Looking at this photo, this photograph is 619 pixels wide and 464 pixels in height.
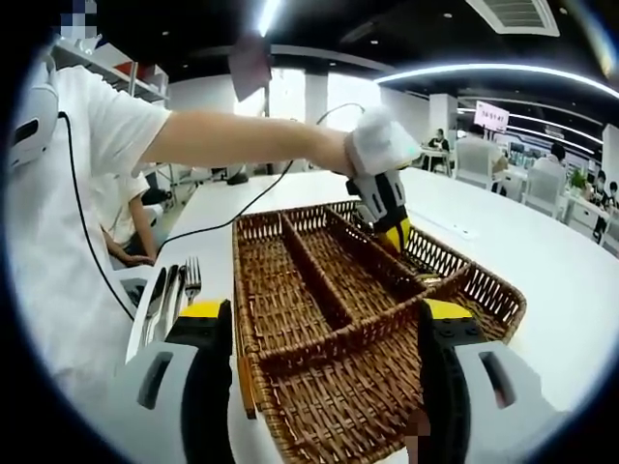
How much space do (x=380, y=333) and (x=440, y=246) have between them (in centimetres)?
15.1

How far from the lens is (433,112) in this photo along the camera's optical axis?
4.365m

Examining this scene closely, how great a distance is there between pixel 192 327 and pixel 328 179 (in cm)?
78.4

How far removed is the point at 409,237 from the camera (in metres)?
0.291

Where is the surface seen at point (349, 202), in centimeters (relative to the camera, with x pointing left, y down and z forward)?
(-5.9, -3.0, 39.4)

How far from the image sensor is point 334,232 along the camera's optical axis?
0.354 metres

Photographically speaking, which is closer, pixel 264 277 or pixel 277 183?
pixel 264 277

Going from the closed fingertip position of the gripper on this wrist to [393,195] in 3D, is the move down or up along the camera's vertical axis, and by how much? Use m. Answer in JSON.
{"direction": "up", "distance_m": 0.086}

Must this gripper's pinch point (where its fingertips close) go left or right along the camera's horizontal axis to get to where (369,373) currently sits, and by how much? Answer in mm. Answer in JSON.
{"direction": "right", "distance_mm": 32}

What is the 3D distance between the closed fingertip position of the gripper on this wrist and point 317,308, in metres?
0.094

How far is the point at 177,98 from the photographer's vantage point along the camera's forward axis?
106.96 inches

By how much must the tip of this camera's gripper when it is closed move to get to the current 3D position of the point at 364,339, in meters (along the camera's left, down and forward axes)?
(-0.027, 0.050, 0.023)

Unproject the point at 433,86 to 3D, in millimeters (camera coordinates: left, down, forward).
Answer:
(-2906, -3340, 3820)

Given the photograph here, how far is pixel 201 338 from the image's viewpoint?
0.222ft

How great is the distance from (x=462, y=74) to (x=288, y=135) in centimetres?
493.7

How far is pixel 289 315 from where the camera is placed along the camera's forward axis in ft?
0.662

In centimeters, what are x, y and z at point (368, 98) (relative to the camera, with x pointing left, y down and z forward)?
(-112.9, -278.4, 410.0)

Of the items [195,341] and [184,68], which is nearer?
[195,341]

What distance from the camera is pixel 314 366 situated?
14.2 cm

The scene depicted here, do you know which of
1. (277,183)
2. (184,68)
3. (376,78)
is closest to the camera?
(277,183)

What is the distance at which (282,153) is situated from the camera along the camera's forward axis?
264 mm

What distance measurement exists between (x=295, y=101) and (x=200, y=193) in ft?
12.188

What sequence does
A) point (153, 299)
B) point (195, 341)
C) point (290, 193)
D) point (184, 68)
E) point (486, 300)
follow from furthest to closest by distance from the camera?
1. point (184, 68)
2. point (290, 193)
3. point (153, 299)
4. point (486, 300)
5. point (195, 341)

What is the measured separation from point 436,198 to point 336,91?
13.894 feet

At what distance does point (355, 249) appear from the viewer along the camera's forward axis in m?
0.293

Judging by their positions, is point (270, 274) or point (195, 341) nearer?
point (195, 341)

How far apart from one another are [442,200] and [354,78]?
453.5 cm
